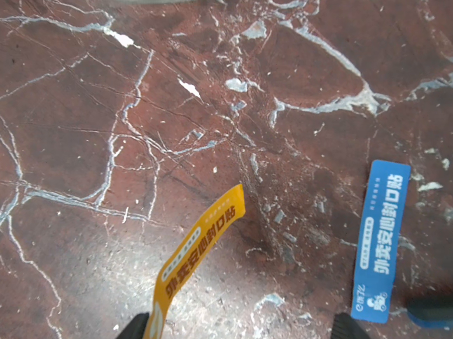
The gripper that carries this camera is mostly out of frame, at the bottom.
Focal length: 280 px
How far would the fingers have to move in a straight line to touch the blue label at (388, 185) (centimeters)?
approximately 10.6 centimetres
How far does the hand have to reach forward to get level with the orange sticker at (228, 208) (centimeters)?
approximately 7.0 centimetres
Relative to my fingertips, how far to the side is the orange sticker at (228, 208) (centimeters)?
0.7 centimetres to the left
